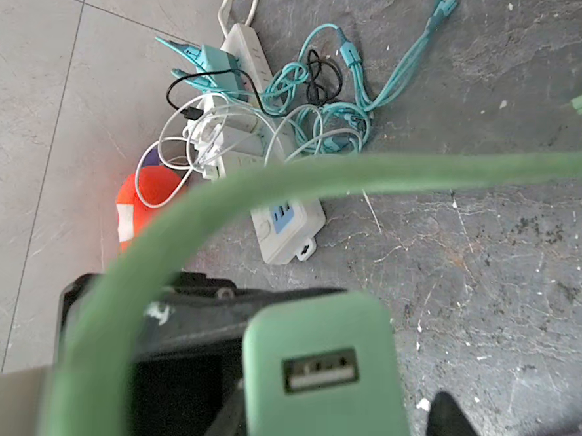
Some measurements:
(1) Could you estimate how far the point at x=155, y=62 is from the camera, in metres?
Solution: 0.705
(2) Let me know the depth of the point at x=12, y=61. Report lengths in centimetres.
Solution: 61.1
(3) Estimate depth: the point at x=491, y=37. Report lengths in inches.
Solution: 12.1
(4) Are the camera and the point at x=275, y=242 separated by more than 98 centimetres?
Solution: No.
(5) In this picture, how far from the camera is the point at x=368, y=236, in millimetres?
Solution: 397
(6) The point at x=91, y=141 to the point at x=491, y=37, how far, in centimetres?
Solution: 59.1
